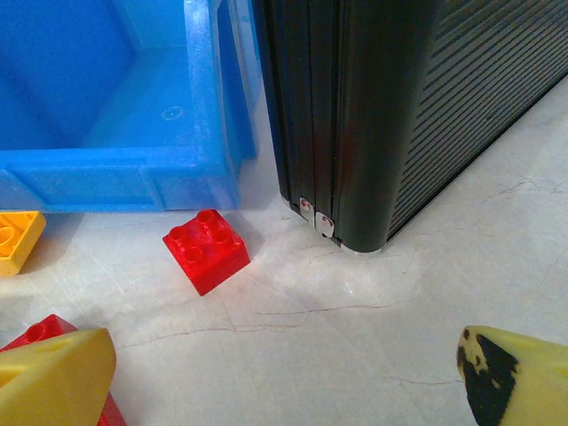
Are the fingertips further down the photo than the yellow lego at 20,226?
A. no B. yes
B. yes
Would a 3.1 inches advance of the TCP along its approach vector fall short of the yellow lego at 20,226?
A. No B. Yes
B. Yes
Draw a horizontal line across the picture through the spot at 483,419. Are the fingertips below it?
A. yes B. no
B. no
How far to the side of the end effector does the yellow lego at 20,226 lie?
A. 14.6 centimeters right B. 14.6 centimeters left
B. 14.6 centimeters left
